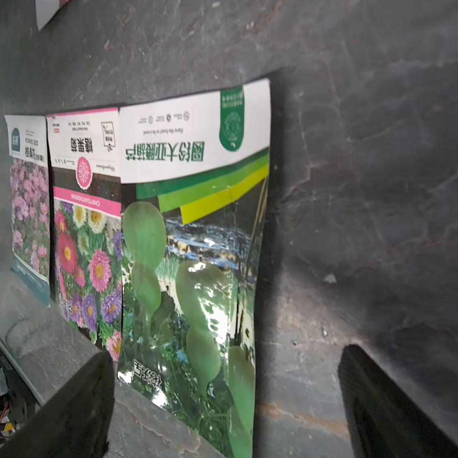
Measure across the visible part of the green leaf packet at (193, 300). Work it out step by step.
Actual span ≈ 17.4 cm
Edges: (193, 428), (195, 95)
Apparent span = √((195 − 193)² + (428 − 95)²) = 333 px
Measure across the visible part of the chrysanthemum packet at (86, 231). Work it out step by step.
Actual span ≈ 17.3 cm
Edges: (82, 112), (91, 341)
Apparent span = √((91 − 82)² + (341 − 112)²) = 229 px
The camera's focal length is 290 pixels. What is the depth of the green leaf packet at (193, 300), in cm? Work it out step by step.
Depth = focal length × actual span ÷ apparent span = 290 × 17.4 ÷ 333 = 15.2 cm
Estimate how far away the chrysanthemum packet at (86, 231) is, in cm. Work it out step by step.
Depth = focal length × actual span ÷ apparent span = 290 × 17.3 ÷ 229 = 21.9 cm
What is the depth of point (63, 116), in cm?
23.8
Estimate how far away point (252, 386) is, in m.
0.135
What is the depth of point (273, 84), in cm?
12.0
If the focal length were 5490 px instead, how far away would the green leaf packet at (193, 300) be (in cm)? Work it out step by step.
Depth = focal length × actual span ÷ apparent span = 5490 × 17.4 ÷ 333 = 286.9 cm
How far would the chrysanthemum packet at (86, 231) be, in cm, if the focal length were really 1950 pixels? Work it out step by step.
Depth = focal length × actual span ÷ apparent span = 1950 × 17.3 ÷ 229 = 147.3 cm
